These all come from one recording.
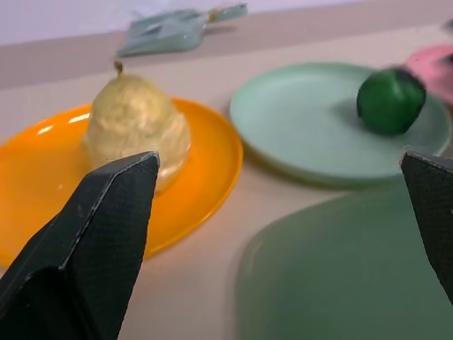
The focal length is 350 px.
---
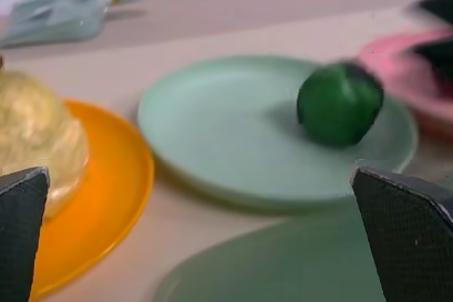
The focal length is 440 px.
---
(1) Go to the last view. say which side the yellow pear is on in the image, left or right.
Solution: left
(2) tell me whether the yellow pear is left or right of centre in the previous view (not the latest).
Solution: left
